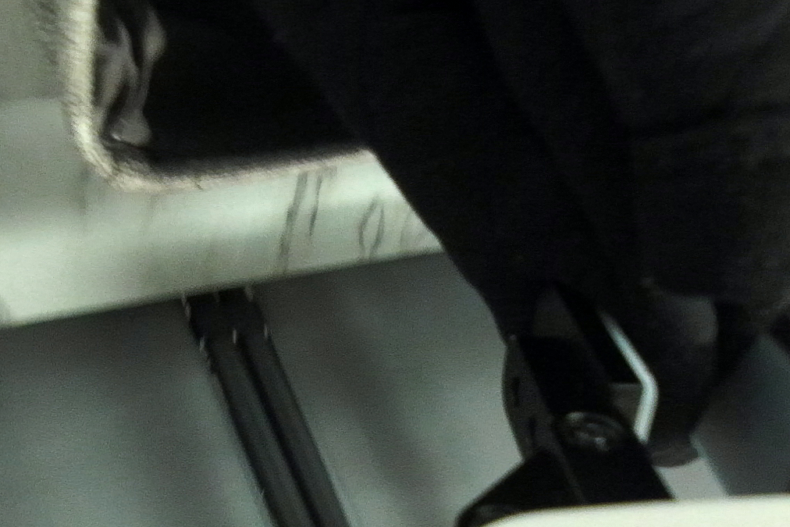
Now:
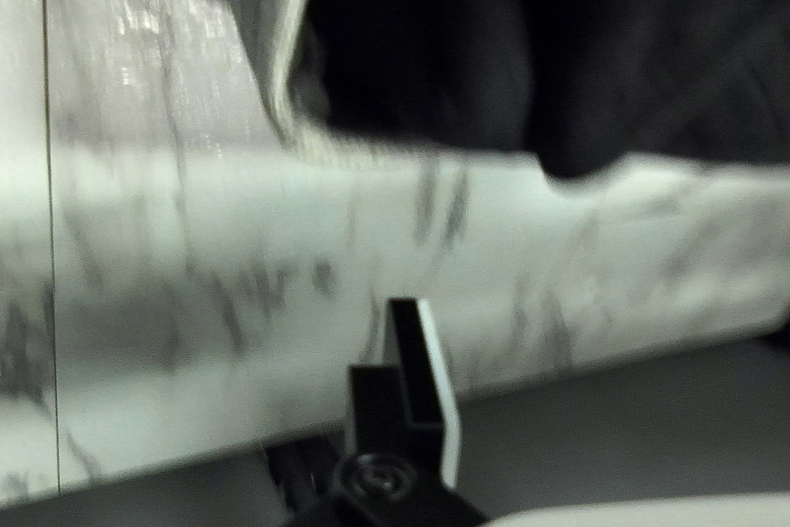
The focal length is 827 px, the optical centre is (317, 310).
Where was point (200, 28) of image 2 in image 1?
out of view
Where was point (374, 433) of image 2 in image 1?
on the gripper
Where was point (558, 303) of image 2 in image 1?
hidden
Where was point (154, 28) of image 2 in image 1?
out of view
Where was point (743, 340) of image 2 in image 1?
hidden
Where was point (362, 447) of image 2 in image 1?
on the gripper
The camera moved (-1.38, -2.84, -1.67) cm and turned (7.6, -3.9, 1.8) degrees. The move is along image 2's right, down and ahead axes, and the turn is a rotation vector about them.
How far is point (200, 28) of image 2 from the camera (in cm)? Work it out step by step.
In image 1: out of view, so can't triangulate
Estimated depth: about 33.5 cm
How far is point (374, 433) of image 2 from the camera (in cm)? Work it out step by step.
In image 1: it moves with the camera, so can't triangulate
Estimated depth: about 11.8 cm
